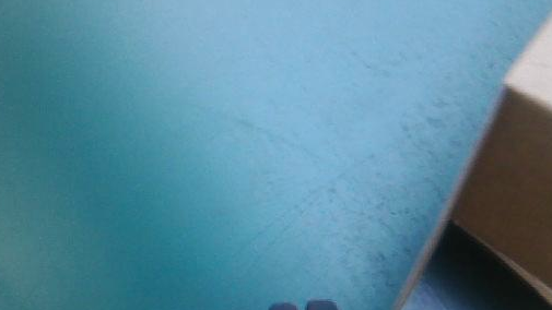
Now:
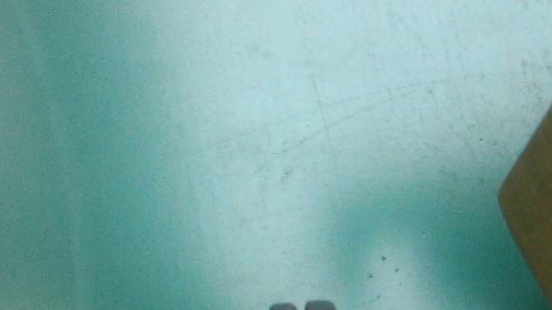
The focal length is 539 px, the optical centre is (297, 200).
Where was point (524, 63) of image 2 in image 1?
[405, 128]
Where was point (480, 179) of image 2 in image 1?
[403, 249]
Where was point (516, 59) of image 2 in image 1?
[397, 128]
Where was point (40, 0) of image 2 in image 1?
[1, 258]
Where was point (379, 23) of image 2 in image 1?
[268, 151]
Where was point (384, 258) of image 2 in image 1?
out of view
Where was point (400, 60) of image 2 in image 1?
[297, 175]
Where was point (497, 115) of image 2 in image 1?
[398, 185]
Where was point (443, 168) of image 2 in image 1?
[367, 253]
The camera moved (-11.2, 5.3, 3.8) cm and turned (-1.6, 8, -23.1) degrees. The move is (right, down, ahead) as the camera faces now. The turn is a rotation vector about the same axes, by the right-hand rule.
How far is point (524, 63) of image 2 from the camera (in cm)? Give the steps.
Match in image 1: (405, 128)
Lens distortion: small
Corrected for the turn = (405, 128) rotated by (1.6, -8, 23.1) degrees = (353, 147)
Shift in x = 353 − 524 = -171 px
Pixels from centre = 353 − 297 = 56 px
Depth = (focal length × move right − pixels from centre × move ahead) ÷ shift = (539 × (-11.2) − 56 × 3.8) ÷ (-171) = (-6036.8 − 212.8) ÷ (-171) = -6249.6 ÷ (-171) = 36.5 cm
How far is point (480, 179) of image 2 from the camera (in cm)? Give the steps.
Match in image 1: (403, 249)
Lens distortion: small
Corrected for the turn = (403, 249) rotated by (1.6, -8, 23.1) degrees = (304, 256)
Shift in x = 304 − 480 = -176 px
Pixels from centre = 304 − 297 = 7 px
Depth = (focal length × move right − pixels from centre × move ahead) ÷ shift = (539 × (-11.2) − 7 × 3.8) ÷ (-176) = (-6036.8 − 26.6) ÷ (-176) = -6063.4 ÷ (-176) = 34.5 cm
